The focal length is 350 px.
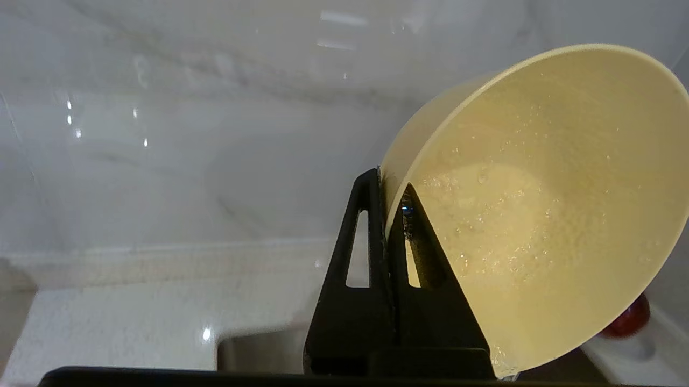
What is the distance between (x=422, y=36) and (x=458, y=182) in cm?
34.8

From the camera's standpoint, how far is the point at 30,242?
1.481ft

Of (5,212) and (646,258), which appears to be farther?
(5,212)

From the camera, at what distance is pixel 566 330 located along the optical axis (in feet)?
0.50

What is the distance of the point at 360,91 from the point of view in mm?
461

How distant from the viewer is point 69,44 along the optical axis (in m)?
0.35

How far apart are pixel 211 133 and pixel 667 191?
1.417 feet

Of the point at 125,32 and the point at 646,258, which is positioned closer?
the point at 646,258

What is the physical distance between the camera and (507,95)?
149 millimetres

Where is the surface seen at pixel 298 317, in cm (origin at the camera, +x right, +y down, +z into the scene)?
(-6.3, 16.1, 47.5)

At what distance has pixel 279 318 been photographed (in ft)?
1.54

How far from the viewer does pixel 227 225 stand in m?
0.52

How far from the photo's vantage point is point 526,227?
0.17 meters

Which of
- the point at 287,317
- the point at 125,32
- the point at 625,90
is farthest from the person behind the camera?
the point at 287,317

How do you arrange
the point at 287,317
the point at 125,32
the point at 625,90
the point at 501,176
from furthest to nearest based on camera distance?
the point at 287,317, the point at 125,32, the point at 501,176, the point at 625,90

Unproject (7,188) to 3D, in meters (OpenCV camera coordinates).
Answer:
(-0.402, -0.013, 0.413)

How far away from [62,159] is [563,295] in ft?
1.68

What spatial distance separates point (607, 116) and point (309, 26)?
34.7cm

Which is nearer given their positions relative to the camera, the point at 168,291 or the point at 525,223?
the point at 525,223

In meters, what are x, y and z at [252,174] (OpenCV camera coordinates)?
(-0.128, -0.034, 0.486)

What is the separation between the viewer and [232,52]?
399 mm

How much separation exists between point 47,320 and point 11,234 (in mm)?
122

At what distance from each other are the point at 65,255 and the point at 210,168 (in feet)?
0.75
